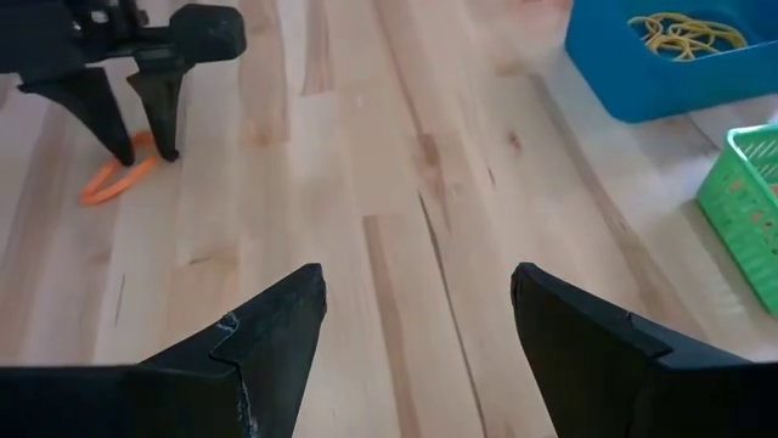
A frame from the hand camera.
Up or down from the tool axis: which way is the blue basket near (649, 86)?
Up
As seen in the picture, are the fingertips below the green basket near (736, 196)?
Yes
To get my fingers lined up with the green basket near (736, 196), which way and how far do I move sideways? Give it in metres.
0.200 m to the right
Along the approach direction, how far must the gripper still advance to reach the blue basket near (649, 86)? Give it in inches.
Roughly 7.6 in
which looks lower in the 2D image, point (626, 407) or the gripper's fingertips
Point (626, 407)
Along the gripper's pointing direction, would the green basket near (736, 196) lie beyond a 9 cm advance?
Yes
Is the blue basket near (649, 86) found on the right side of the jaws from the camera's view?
Yes
